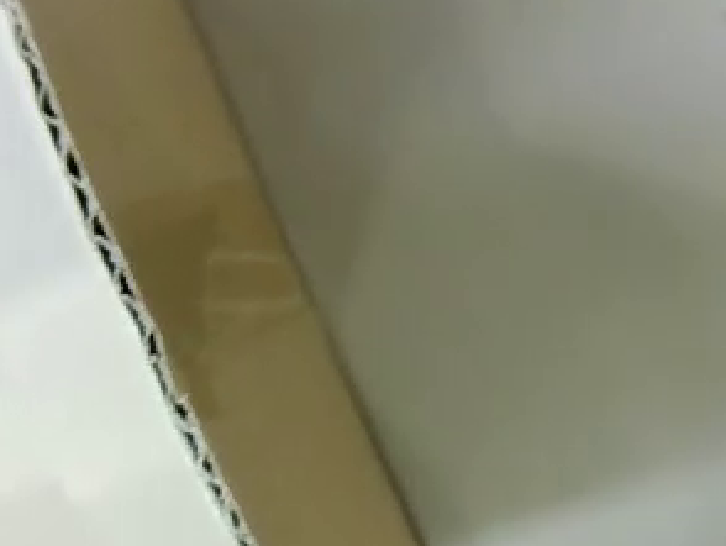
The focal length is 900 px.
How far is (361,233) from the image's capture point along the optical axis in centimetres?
28.1

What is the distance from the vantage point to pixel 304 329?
27.4cm

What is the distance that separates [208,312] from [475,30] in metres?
0.116

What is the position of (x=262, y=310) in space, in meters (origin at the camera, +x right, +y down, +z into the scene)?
(-0.028, 0.010, 0.252)

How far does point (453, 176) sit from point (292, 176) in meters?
0.052

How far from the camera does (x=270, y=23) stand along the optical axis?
27.8 cm

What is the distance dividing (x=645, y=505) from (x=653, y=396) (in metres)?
0.037

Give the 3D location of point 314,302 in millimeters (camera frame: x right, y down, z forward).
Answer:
(-16, 9, 289)

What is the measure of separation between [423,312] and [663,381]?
0.077 metres

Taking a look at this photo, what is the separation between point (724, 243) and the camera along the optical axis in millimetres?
248

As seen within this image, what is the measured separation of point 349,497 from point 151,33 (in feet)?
0.478

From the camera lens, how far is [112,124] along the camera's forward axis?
20.9 cm

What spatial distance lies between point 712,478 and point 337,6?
18.8 cm

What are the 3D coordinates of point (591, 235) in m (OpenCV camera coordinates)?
(0.067, -0.012, 0.260)

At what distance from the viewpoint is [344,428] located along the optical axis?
273 mm

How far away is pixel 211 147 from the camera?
0.263m

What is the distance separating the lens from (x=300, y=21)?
0.904 feet

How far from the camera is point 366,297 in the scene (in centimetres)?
28.4
